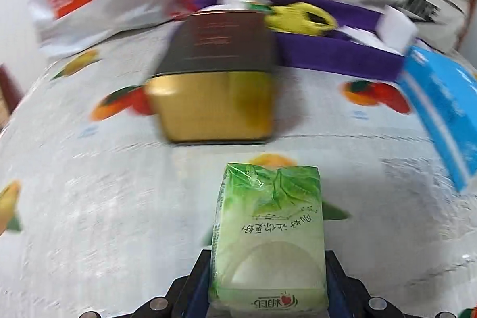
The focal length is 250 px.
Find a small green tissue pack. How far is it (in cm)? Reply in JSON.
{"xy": [267, 232], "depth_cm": 10.8}
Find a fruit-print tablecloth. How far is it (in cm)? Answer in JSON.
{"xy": [70, 235], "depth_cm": 12.8}
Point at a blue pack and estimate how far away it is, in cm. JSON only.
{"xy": [464, 118], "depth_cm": 14.8}
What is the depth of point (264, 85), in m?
0.14
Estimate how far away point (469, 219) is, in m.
0.15
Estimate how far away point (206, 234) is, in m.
0.14
